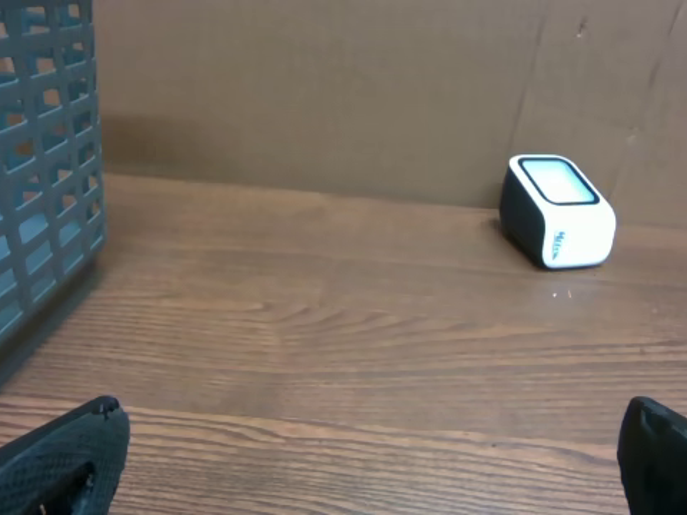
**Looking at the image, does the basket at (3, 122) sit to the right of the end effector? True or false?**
False.

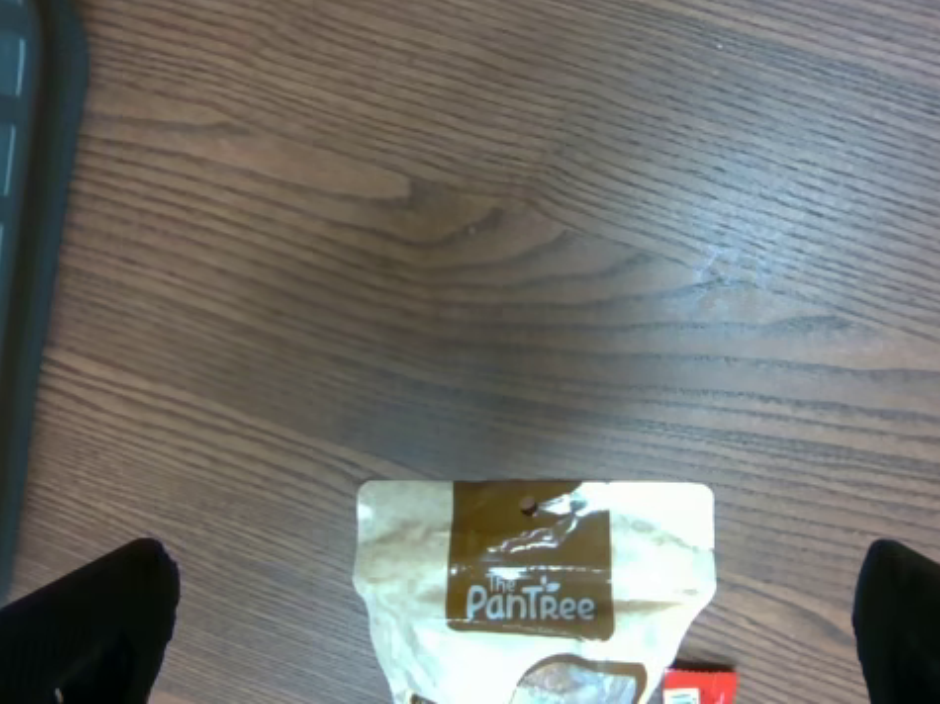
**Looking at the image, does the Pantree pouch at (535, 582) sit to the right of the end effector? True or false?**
True.

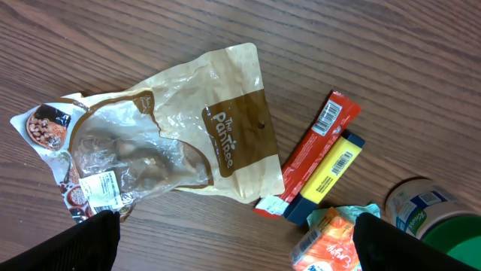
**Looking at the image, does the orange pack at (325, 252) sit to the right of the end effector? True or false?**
True.

